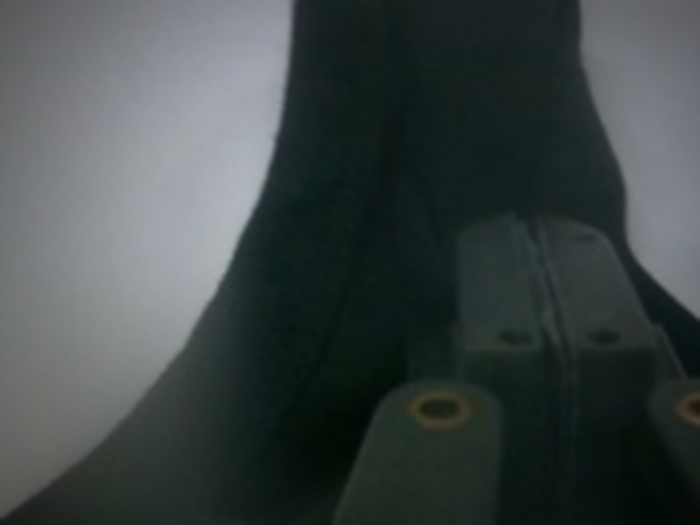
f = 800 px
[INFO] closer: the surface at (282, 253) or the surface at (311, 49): The surface at (282, 253).
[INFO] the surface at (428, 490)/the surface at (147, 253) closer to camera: The surface at (428, 490).
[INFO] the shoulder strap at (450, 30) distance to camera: 13.4cm.
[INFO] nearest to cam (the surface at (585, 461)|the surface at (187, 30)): The surface at (585, 461).
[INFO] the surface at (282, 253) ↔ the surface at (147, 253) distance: 4.0cm.
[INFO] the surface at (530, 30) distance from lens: 13.2cm.
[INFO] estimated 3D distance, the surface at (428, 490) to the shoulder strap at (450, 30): 9.3cm.
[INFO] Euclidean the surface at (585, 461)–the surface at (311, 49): 9.2cm.
